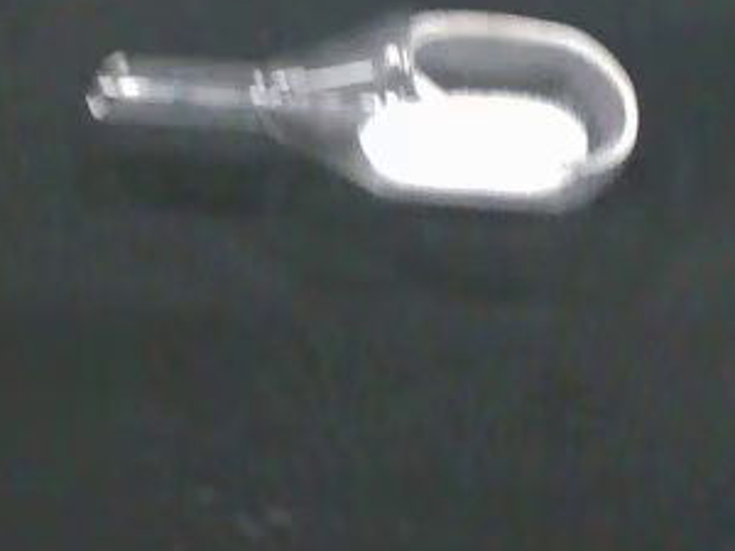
Tell me how far into the scene point <86, 86> sits, measured from the camera. I need it in centimeters. Number only.
=> 31
How long would a straight line from point <726, 402> to point <50, 248> be? I need it in centimeters. Number only.
=> 13
Distance, point <199, 400> to point <86, 86>? I need it in centimeters. Number only.
=> 8
How far are point <202, 326> and point <226, 412> from each other? I need it in centimeters. Number only.
=> 2
Is the separation between point <50, 248> and the camera under 48 cm?
=> Yes
Estimate the distance from the camera to point <226, 412>. I need it in centimeters. Number only.
=> 27
